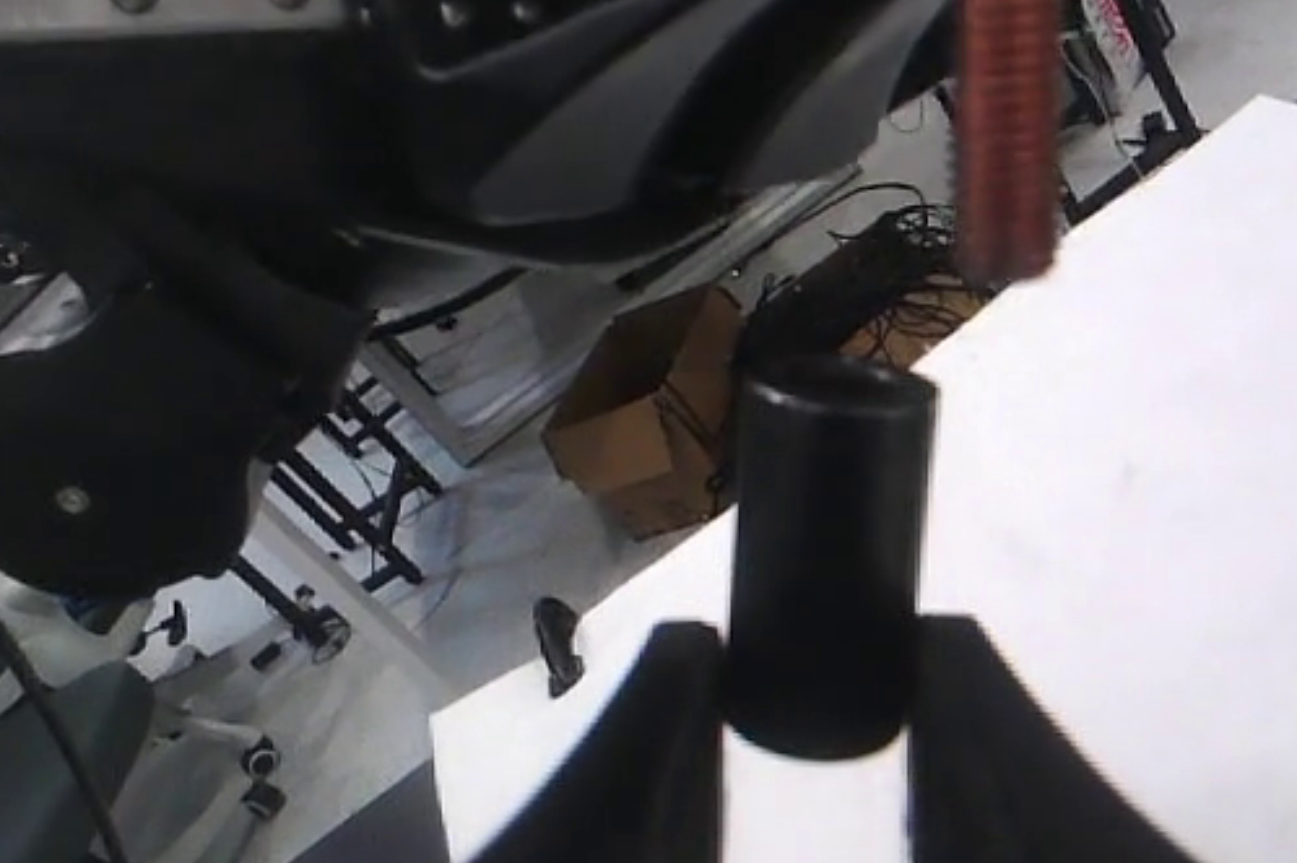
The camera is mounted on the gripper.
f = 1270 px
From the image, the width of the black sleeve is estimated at 1.6 centimetres.
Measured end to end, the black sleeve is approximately 3.3 centimetres.
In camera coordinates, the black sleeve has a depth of 10.2 centimetres.
